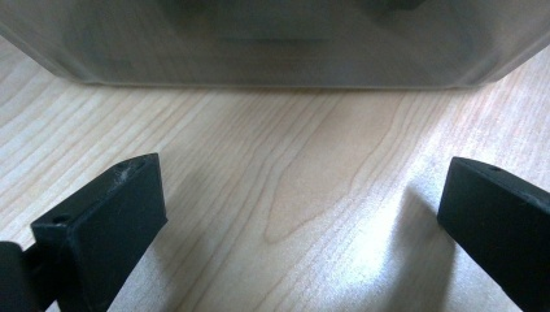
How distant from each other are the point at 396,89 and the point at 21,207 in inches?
5.77

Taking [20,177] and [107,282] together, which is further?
[20,177]

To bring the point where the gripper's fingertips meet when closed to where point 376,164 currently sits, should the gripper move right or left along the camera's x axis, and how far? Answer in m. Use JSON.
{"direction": "right", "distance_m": 0.028}

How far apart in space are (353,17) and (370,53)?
0.017 meters

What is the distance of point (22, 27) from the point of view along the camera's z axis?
0.257ft

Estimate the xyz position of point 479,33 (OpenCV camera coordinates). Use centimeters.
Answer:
(5.6, -3.4, 7.6)

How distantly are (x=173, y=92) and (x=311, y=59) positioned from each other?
61 mm

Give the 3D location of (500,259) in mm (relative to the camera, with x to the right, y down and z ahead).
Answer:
(54, 25, 67)

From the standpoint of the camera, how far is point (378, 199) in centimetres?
9.9

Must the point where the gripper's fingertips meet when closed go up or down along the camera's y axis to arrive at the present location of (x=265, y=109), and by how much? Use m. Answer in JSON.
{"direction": "up", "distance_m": 0.026}

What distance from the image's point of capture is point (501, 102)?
0.380 feet

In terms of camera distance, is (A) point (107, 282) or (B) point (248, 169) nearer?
(A) point (107, 282)

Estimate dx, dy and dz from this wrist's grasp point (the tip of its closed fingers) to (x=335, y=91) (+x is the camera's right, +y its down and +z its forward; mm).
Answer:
(16, -34, 4)

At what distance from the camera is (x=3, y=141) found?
0.108 metres

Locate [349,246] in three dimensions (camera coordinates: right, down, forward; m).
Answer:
(0.025, 0.030, 0.093)

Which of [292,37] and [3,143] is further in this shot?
[3,143]

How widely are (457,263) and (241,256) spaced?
70mm

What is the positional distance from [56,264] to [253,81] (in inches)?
3.12

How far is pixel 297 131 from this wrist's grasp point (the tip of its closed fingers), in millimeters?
17

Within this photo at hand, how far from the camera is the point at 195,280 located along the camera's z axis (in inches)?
3.49

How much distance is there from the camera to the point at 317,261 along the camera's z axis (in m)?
0.091

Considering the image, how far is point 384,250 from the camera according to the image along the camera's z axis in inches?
3.64

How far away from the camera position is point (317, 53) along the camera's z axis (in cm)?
8.5

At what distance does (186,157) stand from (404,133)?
8.4 cm

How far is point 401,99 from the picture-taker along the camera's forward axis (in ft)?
0.381
